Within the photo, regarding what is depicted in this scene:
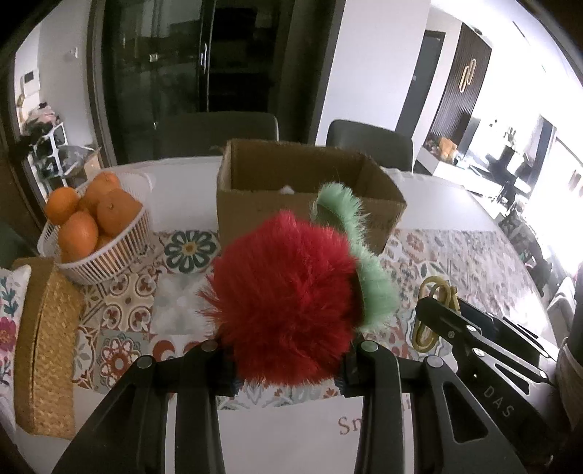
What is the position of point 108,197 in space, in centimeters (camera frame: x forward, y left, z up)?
(24.2, 26.3, 7.3)

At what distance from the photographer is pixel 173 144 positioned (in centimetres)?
53.0

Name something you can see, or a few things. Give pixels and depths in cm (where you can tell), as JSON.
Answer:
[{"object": "gold clasp", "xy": [424, 346], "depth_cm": 13.3}, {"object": "dark glass cabinet", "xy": [204, 73]}, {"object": "white basket", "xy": [106, 252], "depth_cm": 24.3}, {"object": "red plush pompom", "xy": [288, 306], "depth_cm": 6.9}, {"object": "woven straw case", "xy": [46, 343]}, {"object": "cardboard box", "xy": [310, 190]}]

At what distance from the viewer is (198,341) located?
25.6 centimetres

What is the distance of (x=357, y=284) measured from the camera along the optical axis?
0.077 m

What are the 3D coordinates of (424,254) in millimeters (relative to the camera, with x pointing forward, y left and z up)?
(425, -296, -14)

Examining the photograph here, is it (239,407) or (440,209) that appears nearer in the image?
(239,407)

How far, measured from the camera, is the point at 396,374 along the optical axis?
61 millimetres

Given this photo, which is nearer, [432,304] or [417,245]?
[432,304]

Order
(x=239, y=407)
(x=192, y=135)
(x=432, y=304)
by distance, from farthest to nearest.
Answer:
(x=192, y=135) → (x=239, y=407) → (x=432, y=304)

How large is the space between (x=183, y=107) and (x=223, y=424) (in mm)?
1589

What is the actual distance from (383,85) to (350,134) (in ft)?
3.055

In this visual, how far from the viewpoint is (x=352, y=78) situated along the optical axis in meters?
1.065

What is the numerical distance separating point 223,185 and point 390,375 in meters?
0.242

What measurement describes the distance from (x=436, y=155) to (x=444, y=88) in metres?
0.889

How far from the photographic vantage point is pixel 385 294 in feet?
0.254

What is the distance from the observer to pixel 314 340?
0.071 meters

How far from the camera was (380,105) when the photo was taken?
1.215 metres
